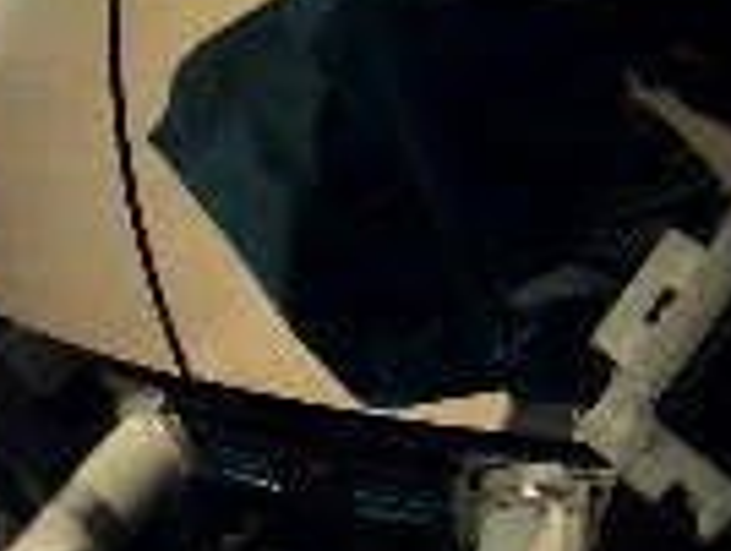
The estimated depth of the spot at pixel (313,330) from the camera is 0.222 m.
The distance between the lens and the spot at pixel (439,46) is 0.139 m.
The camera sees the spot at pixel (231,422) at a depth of 0.458 m.
